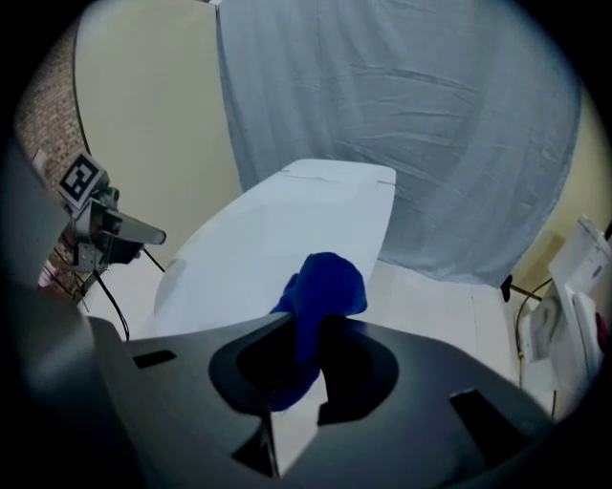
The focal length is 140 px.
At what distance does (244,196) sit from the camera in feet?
1.28

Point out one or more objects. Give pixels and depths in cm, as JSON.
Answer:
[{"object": "cloth", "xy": [325, 286], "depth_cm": 9.7}, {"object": "lid", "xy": [278, 234], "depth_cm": 26.6}]

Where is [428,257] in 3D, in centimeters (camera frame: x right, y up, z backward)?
(59.8, -8.9, -59.0)

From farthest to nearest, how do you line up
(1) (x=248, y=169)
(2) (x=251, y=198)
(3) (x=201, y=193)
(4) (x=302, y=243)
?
(1) (x=248, y=169) > (3) (x=201, y=193) > (2) (x=251, y=198) > (4) (x=302, y=243)

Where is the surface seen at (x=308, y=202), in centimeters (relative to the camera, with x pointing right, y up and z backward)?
(0.1, 8.5, -32.7)

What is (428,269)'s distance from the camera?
0.61m

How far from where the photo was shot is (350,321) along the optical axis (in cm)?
8.3

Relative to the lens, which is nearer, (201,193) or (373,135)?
(373,135)

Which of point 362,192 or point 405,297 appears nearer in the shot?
point 362,192

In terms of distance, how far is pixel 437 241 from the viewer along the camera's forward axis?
53.8cm

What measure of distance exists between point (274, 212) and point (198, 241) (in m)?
0.19

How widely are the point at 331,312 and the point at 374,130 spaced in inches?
25.99

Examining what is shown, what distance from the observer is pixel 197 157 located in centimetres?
67.7

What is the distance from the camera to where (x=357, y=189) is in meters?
0.35

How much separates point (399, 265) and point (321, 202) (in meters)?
0.64

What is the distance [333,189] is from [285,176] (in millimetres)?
196

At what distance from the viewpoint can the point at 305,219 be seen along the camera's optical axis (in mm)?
288

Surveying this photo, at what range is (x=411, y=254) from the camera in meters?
0.64
